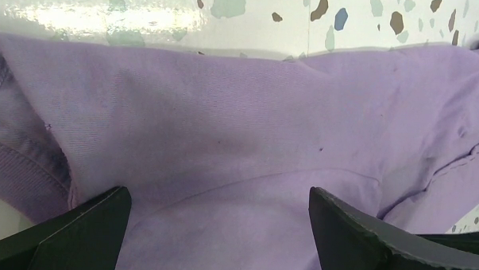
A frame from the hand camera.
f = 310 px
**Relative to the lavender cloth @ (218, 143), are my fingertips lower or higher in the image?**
lower

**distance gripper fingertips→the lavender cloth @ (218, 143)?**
3.0 centimetres

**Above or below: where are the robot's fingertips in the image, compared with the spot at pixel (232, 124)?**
below

